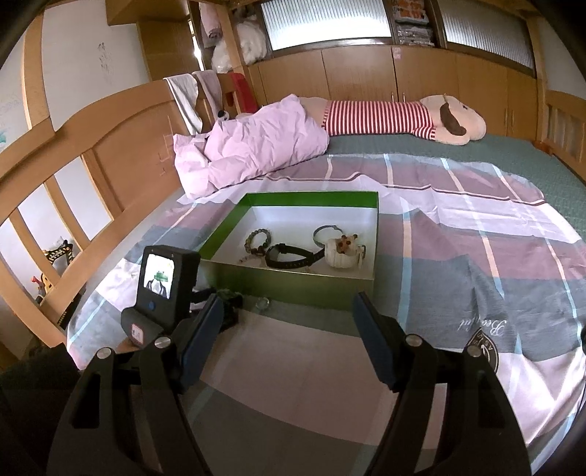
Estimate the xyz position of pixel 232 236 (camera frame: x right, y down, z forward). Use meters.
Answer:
(-0.112, -0.004, 0.434)

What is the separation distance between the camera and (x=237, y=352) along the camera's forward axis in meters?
0.27

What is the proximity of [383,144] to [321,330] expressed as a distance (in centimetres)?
77.3

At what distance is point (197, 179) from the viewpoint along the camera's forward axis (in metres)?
0.66

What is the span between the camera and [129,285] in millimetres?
420

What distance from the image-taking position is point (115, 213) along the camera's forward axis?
52.2 centimetres

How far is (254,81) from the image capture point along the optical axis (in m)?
1.10

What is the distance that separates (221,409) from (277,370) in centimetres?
8.9

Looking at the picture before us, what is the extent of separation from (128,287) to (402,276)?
22.00 inches

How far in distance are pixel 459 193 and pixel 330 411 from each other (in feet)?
1.78

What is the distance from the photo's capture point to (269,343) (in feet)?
0.91

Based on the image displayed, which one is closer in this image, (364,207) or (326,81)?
(364,207)

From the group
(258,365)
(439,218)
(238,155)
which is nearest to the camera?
(258,365)

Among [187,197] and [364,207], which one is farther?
[187,197]

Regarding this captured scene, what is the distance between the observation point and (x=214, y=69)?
106.0cm

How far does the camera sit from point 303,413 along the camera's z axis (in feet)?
0.64

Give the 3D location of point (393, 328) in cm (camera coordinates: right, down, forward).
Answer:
(4.5, 3.9, 8.5)
